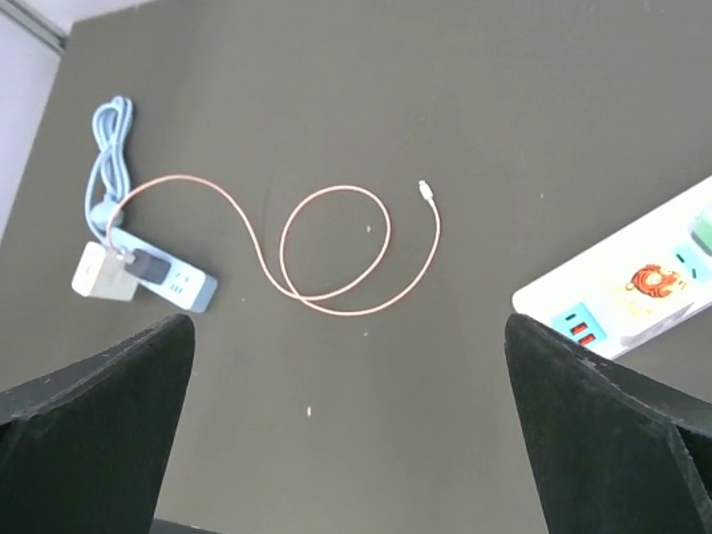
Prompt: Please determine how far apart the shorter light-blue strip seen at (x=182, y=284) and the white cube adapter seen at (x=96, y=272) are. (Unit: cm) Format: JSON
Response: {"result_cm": 8.6}

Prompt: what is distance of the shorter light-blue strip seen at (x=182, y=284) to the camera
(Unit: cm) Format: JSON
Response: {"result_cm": 56.3}

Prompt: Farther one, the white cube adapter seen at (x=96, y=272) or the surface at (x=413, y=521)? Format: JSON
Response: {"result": "white cube adapter seen at (x=96, y=272)"}

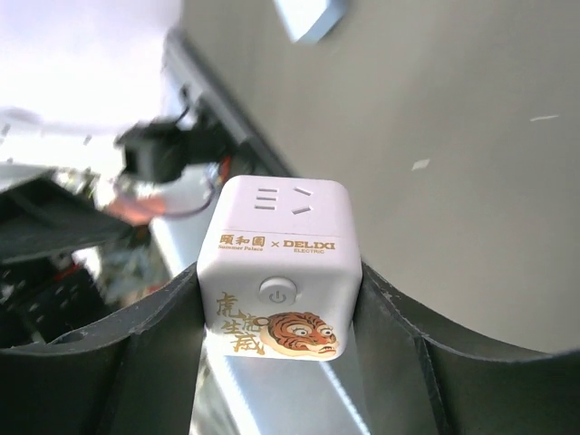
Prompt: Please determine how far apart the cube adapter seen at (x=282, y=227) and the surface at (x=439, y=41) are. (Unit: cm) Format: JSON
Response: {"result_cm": 20.8}

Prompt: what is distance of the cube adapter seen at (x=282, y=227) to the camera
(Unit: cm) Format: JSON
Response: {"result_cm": 12.5}

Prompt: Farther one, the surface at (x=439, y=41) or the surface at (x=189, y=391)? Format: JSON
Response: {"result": "surface at (x=439, y=41)"}

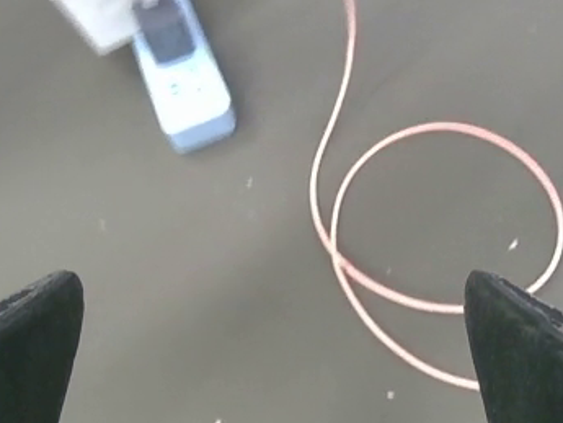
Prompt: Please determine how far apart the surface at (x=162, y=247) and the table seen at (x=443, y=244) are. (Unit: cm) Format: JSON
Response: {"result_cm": 16.1}

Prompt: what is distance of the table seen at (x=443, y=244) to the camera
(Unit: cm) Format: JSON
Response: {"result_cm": 35.5}

